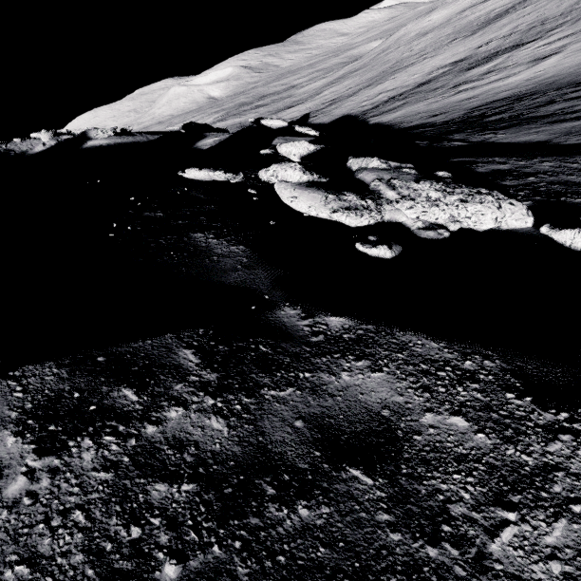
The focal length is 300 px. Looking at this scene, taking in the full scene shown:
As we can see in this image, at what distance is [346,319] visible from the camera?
2487 millimetres

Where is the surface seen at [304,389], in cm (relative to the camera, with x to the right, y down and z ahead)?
(9, 64, 194)

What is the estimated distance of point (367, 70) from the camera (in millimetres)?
51566

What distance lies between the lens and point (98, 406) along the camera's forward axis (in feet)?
5.73

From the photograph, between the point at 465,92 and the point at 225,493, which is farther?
the point at 465,92

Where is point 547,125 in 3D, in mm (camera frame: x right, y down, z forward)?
(8952, -5741, 10844)

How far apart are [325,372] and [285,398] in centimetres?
34

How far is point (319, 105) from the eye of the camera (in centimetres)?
4653

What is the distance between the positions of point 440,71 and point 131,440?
38248 mm

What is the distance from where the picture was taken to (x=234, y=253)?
3544 mm

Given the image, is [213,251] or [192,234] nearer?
[213,251]

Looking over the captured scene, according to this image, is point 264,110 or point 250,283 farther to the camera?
point 264,110

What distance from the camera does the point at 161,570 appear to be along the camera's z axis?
3.93 ft

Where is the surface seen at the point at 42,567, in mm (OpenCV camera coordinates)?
(-991, 1104, 1178)

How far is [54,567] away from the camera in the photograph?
3.87 feet

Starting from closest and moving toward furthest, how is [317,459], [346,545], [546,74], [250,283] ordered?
1. [346,545]
2. [317,459]
3. [250,283]
4. [546,74]

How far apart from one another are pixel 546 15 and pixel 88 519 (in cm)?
4210

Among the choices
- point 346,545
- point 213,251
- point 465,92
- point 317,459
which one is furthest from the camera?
point 465,92

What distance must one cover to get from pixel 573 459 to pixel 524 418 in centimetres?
26

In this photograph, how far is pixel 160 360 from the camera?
205 centimetres

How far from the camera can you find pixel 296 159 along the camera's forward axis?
7903 mm

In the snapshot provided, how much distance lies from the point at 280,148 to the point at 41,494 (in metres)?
8.12

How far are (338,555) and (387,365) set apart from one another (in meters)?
1.13
